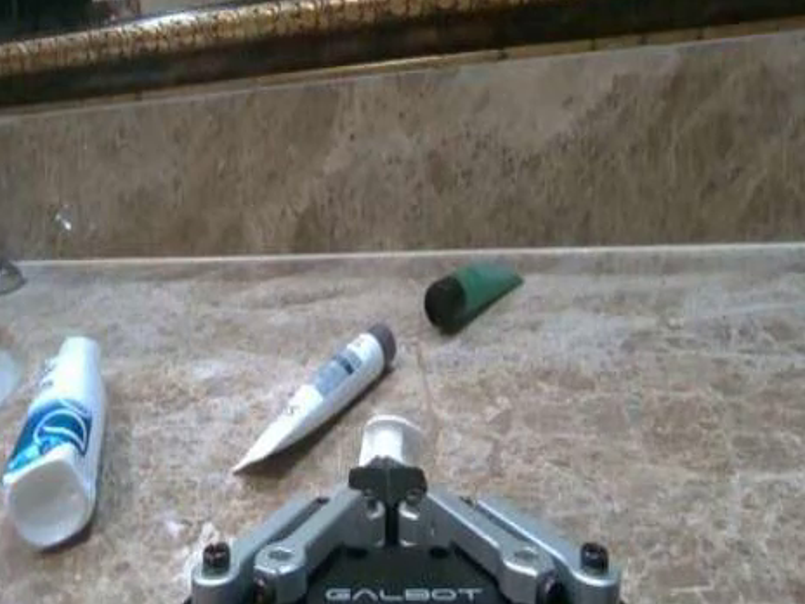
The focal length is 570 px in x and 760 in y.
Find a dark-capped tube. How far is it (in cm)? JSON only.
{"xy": [314, 393], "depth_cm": 30.3}
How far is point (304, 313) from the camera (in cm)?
44.1
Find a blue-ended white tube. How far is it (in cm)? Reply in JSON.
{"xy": [56, 439], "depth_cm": 25.6}
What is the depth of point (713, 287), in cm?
39.3
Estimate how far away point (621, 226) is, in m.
0.464
